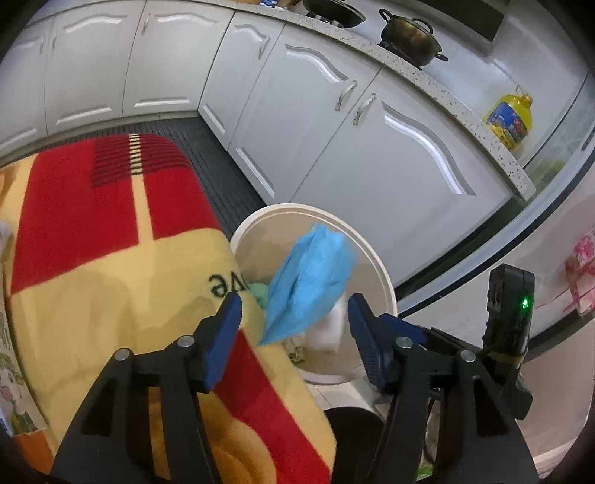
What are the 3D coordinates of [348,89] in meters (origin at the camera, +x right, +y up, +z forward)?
(0.147, 0.416, 0.506)

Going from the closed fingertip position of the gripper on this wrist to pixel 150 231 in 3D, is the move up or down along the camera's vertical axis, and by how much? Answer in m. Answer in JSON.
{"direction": "up", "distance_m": 0.044}

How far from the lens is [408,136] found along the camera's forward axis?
45.4 centimetres

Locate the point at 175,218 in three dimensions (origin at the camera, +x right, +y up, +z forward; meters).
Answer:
(-0.094, 0.020, 0.164)

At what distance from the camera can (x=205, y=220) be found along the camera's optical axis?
17.9cm

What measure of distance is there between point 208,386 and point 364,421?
9.48 inches

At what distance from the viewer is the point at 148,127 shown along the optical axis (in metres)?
0.924

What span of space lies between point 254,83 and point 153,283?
0.904 meters

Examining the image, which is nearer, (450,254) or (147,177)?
(147,177)

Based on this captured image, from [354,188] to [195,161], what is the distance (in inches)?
28.87

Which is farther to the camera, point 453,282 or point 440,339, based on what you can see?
point 453,282

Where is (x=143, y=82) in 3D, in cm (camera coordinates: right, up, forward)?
(-74.7, 79.6, 73.4)

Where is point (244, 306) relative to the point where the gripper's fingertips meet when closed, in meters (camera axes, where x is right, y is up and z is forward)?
(-0.036, -0.010, 0.027)

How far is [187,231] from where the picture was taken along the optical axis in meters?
0.163

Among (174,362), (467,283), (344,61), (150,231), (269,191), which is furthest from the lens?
(269,191)

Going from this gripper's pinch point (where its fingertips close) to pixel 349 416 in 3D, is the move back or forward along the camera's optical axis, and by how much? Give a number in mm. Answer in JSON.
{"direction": "forward", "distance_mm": 80}

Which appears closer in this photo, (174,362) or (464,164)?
(174,362)

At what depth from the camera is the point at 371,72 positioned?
0.447m

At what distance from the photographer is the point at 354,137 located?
0.558 m

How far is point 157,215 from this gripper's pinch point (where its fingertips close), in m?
0.126

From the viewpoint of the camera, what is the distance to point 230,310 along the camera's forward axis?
0.102 m

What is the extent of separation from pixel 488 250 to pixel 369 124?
417 millimetres

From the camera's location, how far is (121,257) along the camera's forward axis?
4.92 inches

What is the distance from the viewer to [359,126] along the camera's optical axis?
53.4cm

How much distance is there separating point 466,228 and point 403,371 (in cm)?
51.6

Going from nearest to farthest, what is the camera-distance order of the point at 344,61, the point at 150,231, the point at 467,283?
1. the point at 150,231
2. the point at 467,283
3. the point at 344,61

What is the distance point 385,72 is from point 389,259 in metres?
0.508
